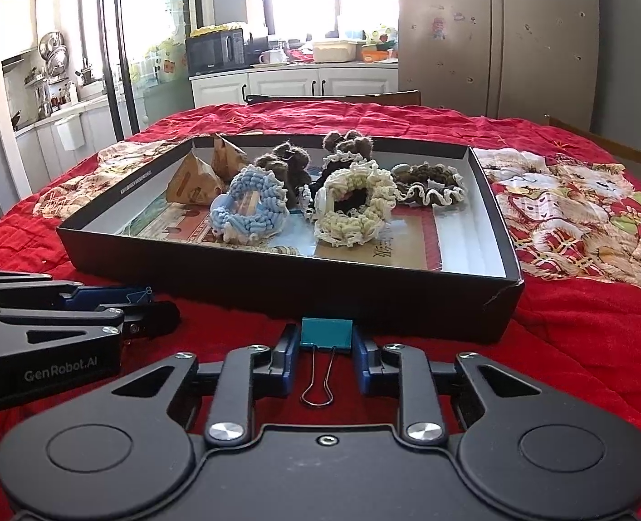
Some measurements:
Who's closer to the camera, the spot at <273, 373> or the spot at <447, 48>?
spot at <273, 373>

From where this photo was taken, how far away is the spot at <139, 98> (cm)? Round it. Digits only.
171

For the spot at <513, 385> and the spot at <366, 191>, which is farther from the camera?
spot at <366, 191>

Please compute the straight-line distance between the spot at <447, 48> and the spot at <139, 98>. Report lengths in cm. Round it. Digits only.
176

